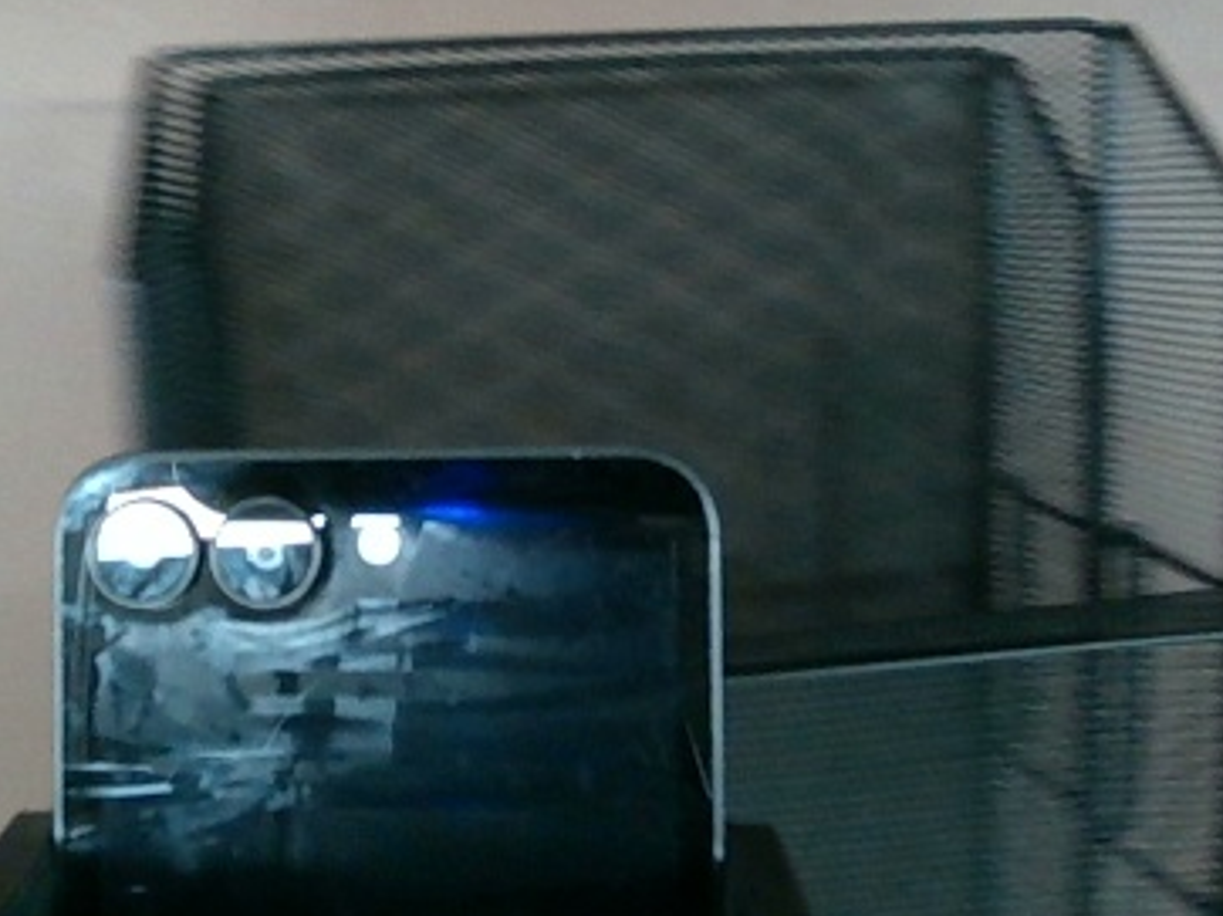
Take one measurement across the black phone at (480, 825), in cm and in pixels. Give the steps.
Physical size ≈ 7.3 cm
Opposite edges: (59, 829), (721, 823)
Size in the image = sqrt((721 - 59)^2 + (829 - 823)^2) = 662 px
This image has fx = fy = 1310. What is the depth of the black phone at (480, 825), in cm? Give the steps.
Depth = focal length * physical size / size in the image = 1310 * 7.3 / 662 = 14.4 cm
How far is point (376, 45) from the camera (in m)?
0.31
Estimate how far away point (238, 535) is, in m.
0.14
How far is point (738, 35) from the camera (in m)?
0.38
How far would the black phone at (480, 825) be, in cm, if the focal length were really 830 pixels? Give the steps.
Depth = focal length * physical size / size in the image = 830 * 7.3 / 662 = 9.2 cm
